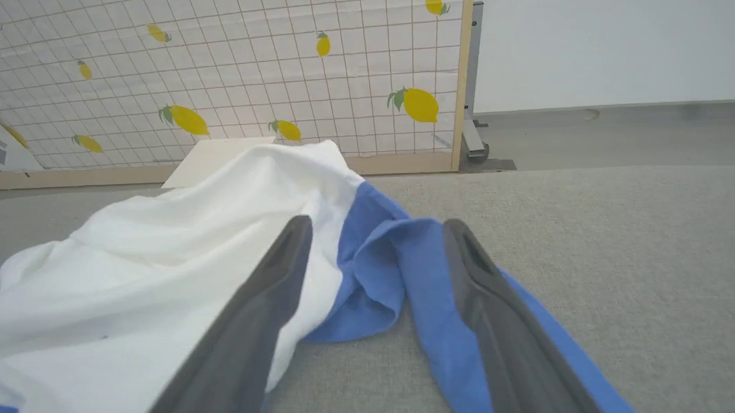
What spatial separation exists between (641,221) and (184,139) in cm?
97.4

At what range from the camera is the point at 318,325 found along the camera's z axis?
0.211 meters

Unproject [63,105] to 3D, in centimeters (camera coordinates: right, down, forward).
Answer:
(-80.8, -26.9, 84.3)

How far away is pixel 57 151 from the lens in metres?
0.957

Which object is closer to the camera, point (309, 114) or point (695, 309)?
point (695, 309)

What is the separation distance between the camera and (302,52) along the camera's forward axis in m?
0.710

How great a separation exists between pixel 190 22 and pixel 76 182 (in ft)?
2.426

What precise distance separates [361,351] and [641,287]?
191mm

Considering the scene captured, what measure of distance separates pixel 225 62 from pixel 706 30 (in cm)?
117.0

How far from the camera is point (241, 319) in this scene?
0.071 metres

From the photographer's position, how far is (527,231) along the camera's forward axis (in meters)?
0.267

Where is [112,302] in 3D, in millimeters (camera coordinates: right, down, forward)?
(-156, 59, 201)

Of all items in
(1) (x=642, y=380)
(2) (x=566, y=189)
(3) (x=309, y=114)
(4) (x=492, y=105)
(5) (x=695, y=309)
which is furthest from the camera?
(4) (x=492, y=105)

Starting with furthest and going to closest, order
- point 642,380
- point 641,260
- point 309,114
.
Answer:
point 309,114, point 641,260, point 642,380

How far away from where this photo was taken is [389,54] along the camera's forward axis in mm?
698

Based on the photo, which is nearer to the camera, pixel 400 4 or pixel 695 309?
pixel 695 309

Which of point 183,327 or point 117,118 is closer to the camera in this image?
point 183,327

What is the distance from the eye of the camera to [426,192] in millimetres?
320

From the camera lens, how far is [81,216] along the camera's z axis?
34.7 cm

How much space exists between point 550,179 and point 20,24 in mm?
1111

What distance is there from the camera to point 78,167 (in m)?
0.998

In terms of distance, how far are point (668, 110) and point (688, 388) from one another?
1111 millimetres

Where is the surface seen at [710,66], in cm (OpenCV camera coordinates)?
(90.6, -36.9, 83.0)
